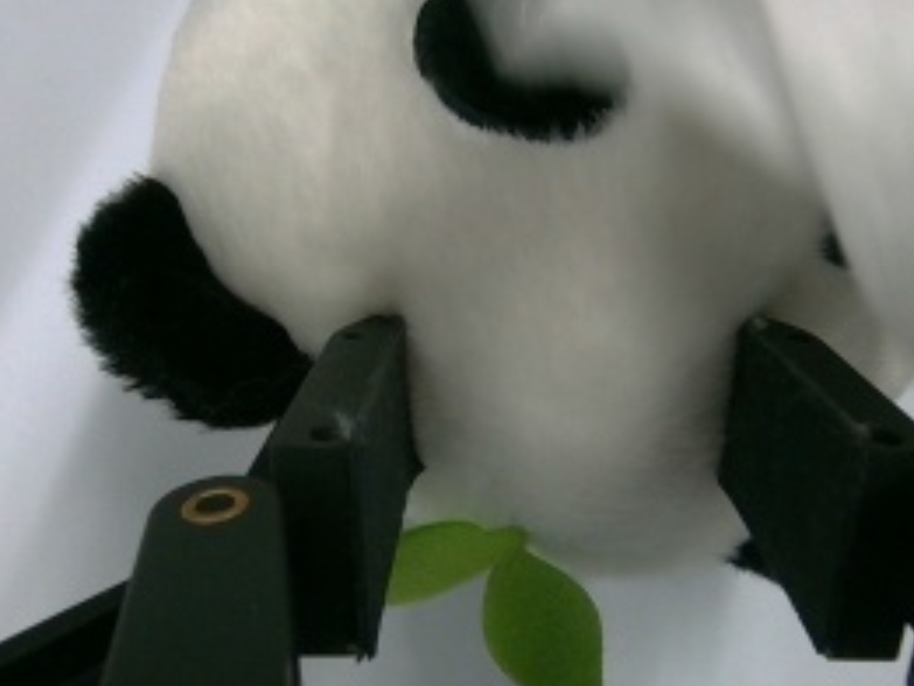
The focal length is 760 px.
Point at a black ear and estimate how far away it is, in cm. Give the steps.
Position in the image: (173, 323)
Edge pixels: (113, 372), (218, 285)
Apparent size = √((218 - 113)² + (372 - 285)²) = 136 px
Real size ≈ 1.5 cm
Distance = focal length · real size / apparent size = 760 · 1.5 / 136 = 8.4 cm
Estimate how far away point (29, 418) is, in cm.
16.2
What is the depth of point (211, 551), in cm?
6.0
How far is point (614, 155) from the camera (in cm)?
8.1
